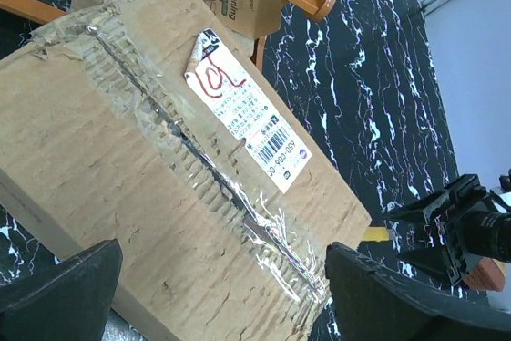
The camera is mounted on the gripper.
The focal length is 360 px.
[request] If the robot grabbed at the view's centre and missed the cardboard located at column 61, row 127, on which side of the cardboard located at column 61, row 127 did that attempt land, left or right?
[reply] right
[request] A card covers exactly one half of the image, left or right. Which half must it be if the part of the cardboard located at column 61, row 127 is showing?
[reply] right
